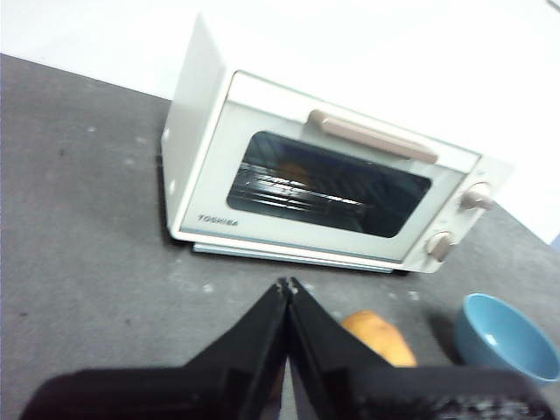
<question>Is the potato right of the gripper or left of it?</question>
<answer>right</answer>
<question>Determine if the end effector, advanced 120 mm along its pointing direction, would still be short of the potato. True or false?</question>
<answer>true</answer>
